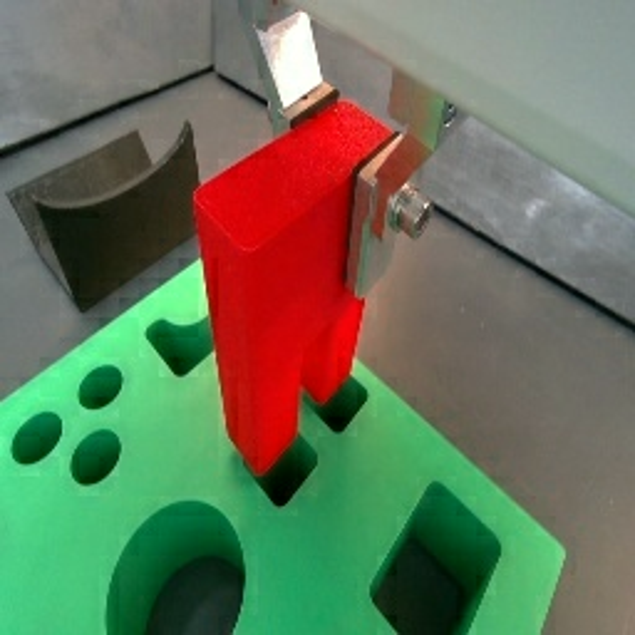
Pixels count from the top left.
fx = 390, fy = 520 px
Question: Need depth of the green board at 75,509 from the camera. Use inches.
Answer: 6.5

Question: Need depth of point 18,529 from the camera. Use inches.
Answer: 6.3

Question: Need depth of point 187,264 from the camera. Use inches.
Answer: 13.0

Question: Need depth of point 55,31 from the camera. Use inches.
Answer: 16.9

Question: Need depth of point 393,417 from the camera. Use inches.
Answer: 7.6

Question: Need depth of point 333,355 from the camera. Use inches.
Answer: 7.0

